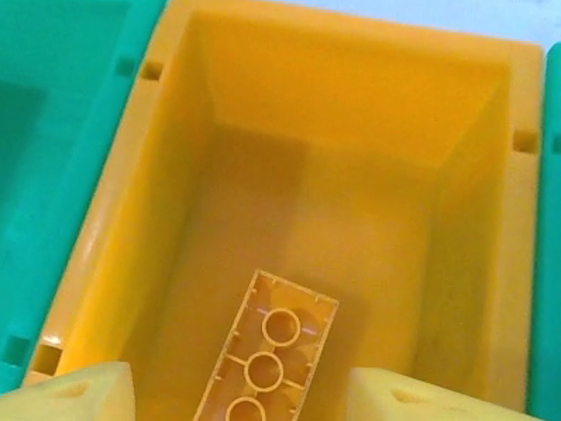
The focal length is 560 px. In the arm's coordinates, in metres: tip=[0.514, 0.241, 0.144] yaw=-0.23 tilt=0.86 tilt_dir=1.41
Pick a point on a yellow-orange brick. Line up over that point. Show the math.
Yellow-orange brick: at (262, 379)
Going straight down, the gripper lands at: (265, 411)
Gap right in the image ~ -0.001 m
Gap up in the image ~ 0.010 m
Image right, in the arm's axes = (cos(yaw), sin(yaw)) = (cos(-0.23), sin(-0.23)) = (0.974, -0.228)
Image up, in the arm's axes = (-sin(yaw), cos(yaw)) = (0.228, 0.974)
Move = gap right * image right + gap up * image up = -0.001 * (0.974, -0.228) + 0.010 * (0.228, 0.974) = (0.001, 0.010) m
Target = tip + move = (0.514, 0.241) + (0.001, 0.010) = (0.515, 0.251) m
Distance to move = sqrt(0.001**2 + 0.010**2) = 0.010 m
Lined up before the move (within 0.02 m)? 0.010 < 0.02, so yes
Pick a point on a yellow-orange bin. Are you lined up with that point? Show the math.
Yellow-orange bin: at (351, 35)
Going straight down, the gripper lands at: (265, 411)
Gap right in the image ~ 0.030 m
Gap up in the image ~ 0.107 m
Image right, in the arm's axes = (cos(yaw), sin(yaw)) = (cos(-0.23), sin(-0.23)) = (0.974, -0.228)
Image up, in the arm's axes = (-sin(yaw), cos(yaw)) = (0.228, 0.974)
Move = gap right * image right + gap up * image up = 0.030 * (0.974, -0.228) + 0.107 * (0.228, 0.974) = (0.054, 0.097) m
Target = tip + move = (0.514, 0.241) + (0.054, 0.097) = (0.568, 0.338) m
Distance to move = sqrt(0.054**2 + 0.097**2) = 0.111 m
Lined up (within 0.02 m)? 0.111 >= 0.02, so no
